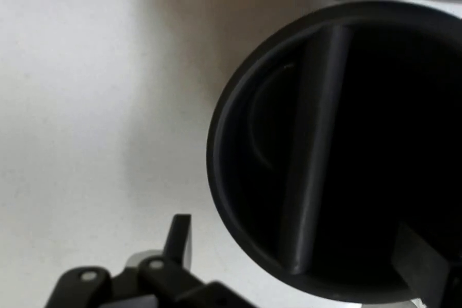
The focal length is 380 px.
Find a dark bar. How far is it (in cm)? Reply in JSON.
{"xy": [324, 62], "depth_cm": 20.4}
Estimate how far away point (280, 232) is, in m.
0.25
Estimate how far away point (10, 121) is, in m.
0.37
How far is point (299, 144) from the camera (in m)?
0.22
